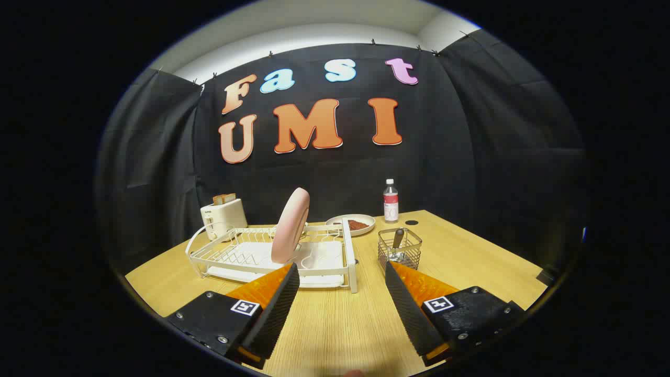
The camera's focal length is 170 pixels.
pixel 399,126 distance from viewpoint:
80.1 cm
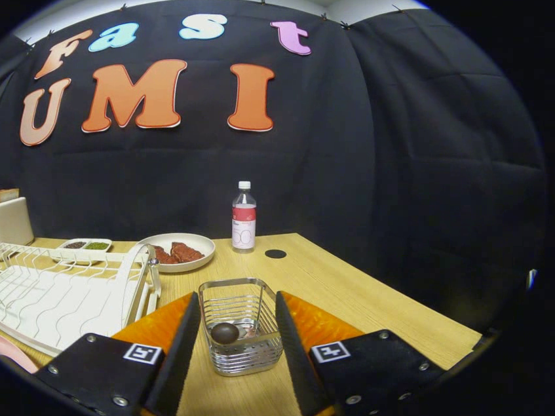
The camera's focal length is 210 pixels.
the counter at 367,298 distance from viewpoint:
31.5 cm
